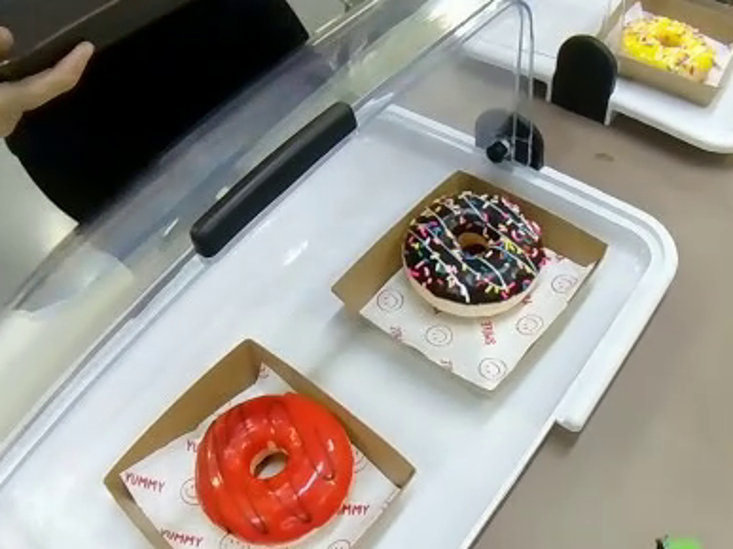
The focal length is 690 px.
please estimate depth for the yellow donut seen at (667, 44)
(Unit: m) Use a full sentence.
The z-distance from the camera to the yellow donut seen at (667, 44) is 0.592 meters.
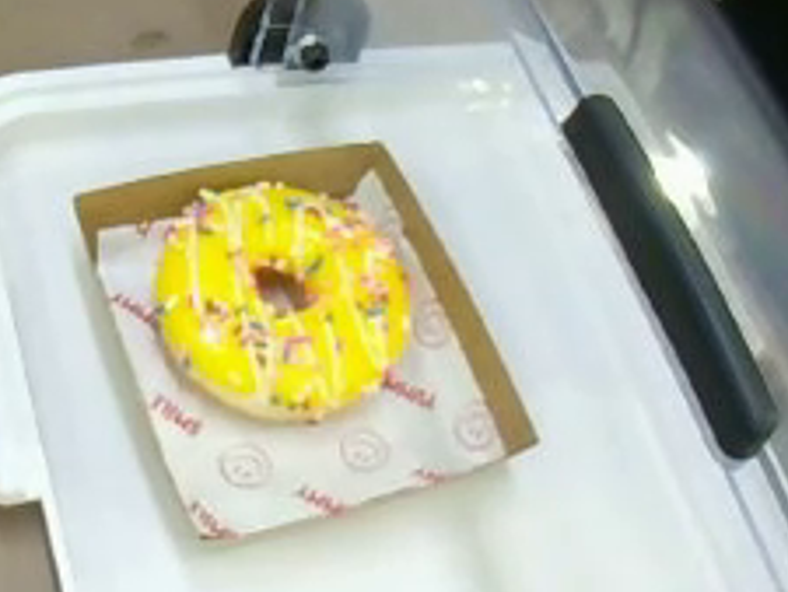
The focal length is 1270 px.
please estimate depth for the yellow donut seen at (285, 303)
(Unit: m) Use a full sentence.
The z-distance from the camera to the yellow donut seen at (285, 303) is 0.451 meters.
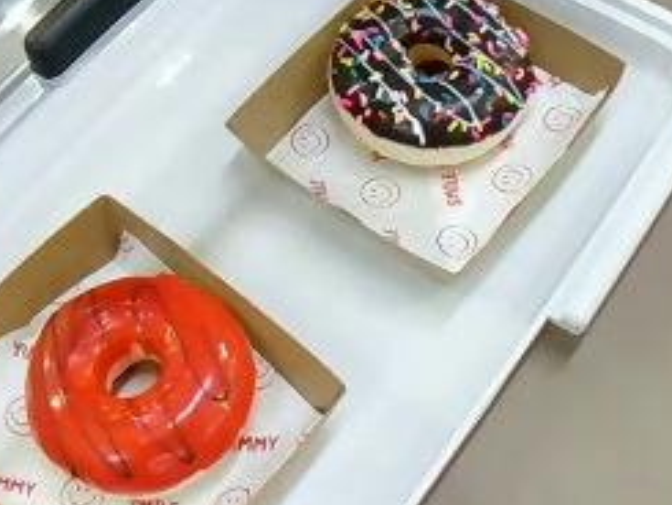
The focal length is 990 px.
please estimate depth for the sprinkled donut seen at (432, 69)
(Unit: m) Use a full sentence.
The z-distance from the camera to the sprinkled donut seen at (432, 69) is 0.453 meters.
